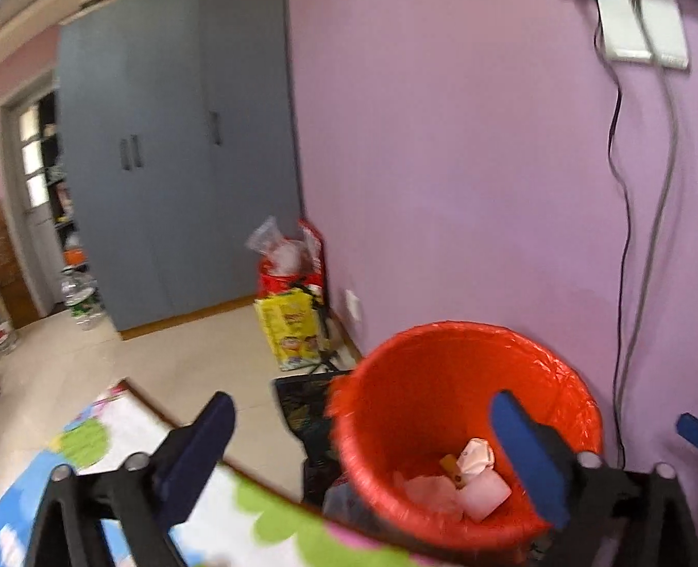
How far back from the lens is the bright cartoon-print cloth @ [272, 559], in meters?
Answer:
0.171
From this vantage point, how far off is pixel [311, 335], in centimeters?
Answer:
116.7
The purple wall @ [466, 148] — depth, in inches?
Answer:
15.4
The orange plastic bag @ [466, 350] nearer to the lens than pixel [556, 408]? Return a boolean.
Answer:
false
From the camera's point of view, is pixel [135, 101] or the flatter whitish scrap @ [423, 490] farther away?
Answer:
pixel [135, 101]
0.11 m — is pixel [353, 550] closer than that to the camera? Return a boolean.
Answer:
false
